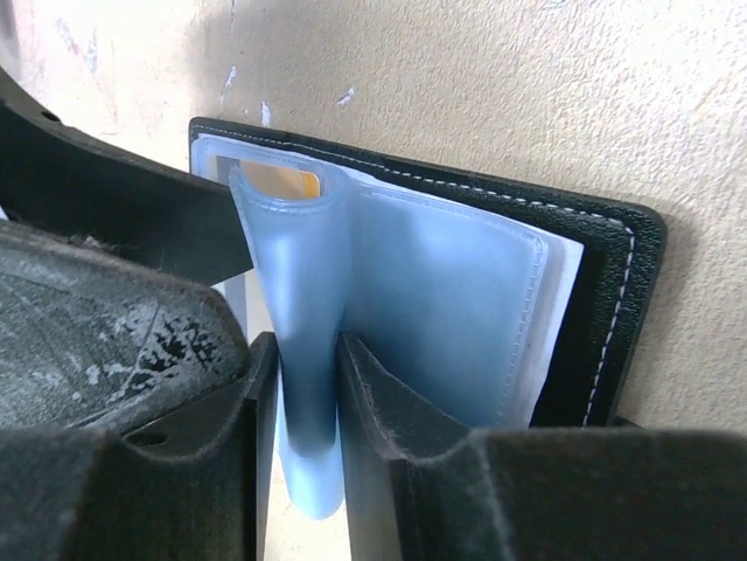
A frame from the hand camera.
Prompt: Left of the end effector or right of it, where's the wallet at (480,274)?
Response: right

